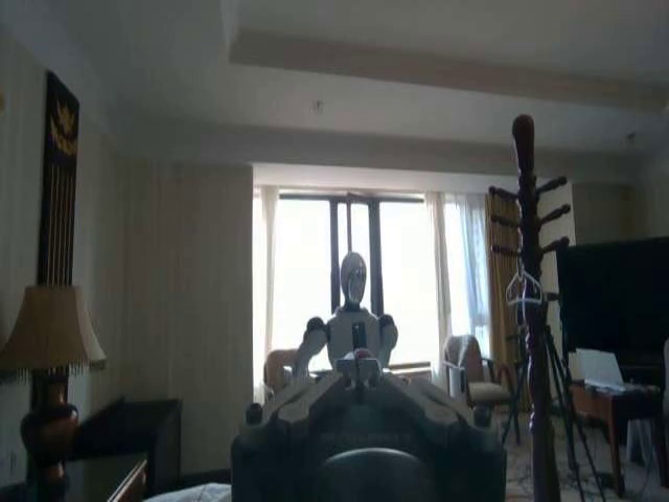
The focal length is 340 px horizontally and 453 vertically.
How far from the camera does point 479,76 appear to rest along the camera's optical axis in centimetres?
277.3

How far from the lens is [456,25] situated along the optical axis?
2.351 metres

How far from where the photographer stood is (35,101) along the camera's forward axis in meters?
1.876

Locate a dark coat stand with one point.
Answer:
(531, 315)

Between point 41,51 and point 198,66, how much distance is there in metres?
0.863

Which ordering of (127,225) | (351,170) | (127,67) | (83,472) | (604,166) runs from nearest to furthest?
(83,472) < (127,67) < (127,225) < (351,170) < (604,166)

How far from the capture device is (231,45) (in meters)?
2.360

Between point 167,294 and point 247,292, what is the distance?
0.717 m

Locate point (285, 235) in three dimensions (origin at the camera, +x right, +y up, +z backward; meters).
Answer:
(-0.722, 0.196, -4.595)

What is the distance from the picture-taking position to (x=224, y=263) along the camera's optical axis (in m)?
3.330

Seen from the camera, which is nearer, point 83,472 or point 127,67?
point 83,472

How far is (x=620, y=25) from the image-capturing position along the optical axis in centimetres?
240.9

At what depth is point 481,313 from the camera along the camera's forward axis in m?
4.922

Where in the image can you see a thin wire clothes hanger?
(522,290)

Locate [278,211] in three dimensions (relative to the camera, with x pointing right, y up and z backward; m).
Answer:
(-0.805, 0.431, -4.504)

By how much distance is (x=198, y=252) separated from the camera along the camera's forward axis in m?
3.272

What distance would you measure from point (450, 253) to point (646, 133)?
2373 mm

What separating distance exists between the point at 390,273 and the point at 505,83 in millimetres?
2525
